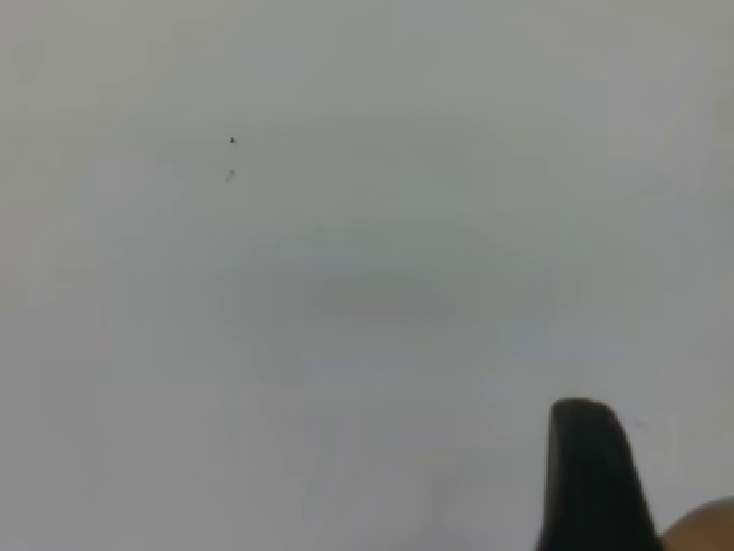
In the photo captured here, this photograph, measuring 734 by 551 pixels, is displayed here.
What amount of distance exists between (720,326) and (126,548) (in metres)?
0.312

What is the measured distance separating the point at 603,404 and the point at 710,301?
0.088m

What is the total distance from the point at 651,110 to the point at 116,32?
321 millimetres

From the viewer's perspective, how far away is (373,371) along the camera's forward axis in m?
0.503

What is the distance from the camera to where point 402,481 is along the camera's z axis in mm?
480

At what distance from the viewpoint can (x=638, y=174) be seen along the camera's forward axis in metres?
0.541

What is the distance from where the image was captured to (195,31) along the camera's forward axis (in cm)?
59.8

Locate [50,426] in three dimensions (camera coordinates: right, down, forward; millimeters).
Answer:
(-156, 75, 502)

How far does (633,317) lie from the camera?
0.506 m

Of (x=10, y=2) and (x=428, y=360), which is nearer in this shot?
(x=428, y=360)

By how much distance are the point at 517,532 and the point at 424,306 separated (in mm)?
422

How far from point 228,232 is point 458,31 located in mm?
186

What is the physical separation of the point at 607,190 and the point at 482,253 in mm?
80

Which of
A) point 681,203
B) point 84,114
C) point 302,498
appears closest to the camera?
point 302,498

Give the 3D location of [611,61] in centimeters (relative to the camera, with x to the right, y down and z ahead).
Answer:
(14.4, -12.6, 57.2)

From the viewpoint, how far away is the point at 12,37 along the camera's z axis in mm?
603

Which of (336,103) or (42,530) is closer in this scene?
(42,530)

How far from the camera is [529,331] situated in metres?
0.506

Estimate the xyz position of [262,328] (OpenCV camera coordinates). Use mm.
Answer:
(-54, 28, 516)

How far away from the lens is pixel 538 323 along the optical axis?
0.508 m

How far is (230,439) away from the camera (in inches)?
19.42

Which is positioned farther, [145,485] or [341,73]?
[341,73]

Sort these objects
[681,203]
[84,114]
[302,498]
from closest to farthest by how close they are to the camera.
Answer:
[302,498], [681,203], [84,114]
